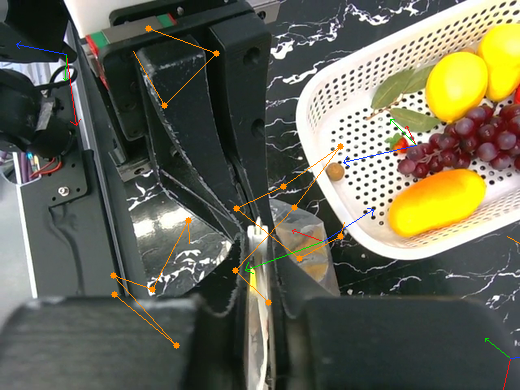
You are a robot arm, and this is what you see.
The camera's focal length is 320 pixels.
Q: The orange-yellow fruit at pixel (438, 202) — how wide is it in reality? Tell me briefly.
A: About 2.4 in across.
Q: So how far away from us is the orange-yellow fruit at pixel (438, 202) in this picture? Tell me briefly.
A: About 13.8 in.
